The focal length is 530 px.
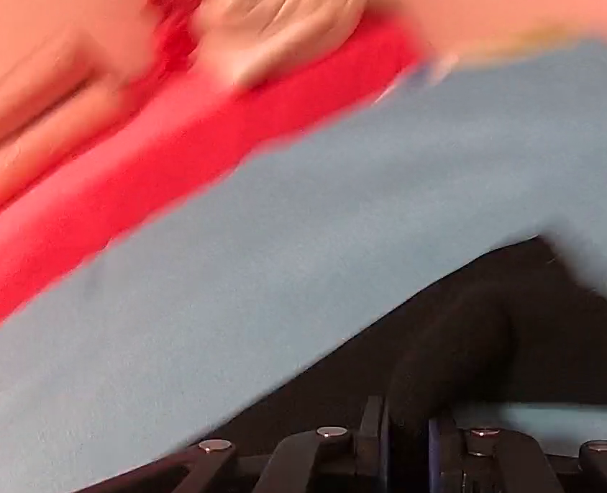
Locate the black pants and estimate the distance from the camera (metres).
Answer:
[510, 342], 0.143 metres

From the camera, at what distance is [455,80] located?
34.4 cm

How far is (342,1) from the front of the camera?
0.761 meters

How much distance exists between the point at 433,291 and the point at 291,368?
0.202 ft

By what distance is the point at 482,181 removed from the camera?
0.807 feet

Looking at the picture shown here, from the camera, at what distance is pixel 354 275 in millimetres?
232

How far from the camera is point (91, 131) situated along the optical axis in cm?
88.9

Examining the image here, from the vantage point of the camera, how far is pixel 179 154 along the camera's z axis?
780mm

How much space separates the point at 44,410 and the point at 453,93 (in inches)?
12.22

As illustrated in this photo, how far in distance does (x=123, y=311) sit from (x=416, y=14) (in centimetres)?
69.9

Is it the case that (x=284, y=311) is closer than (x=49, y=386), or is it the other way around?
(x=284, y=311)

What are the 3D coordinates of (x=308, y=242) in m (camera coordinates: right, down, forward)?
(0.002, -0.002, 0.267)

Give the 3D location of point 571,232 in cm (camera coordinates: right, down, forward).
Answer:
(10.6, -0.7, 19.5)

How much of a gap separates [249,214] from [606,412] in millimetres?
237

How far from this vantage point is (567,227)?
19.7 centimetres

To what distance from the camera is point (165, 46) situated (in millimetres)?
1117

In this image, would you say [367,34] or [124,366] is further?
[367,34]

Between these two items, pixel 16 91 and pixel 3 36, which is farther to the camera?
pixel 3 36
